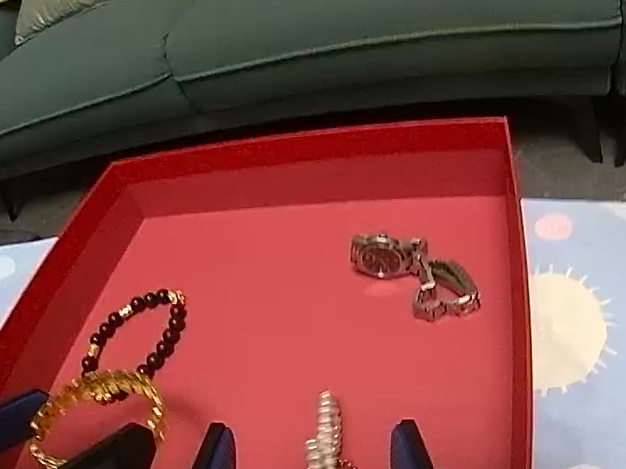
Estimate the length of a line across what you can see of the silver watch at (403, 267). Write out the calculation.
Real span ≈ 6.3 cm
Endpoints: (357, 235), (470, 313)
Span in the image = sqrt((470 - 357)^2 + (313 - 235)^2) = 137 px
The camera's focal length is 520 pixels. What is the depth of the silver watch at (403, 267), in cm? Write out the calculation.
Distance = focal length * real span / span in the image = 520 * 6.3 / 137 = 23.9 cm
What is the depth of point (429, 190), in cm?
27.0
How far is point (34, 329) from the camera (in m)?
0.250
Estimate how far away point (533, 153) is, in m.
0.862
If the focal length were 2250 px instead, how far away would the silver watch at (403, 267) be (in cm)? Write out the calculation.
Distance = focal length * real span / span in the image = 2250 * 6.3 / 137 = 103.5 cm
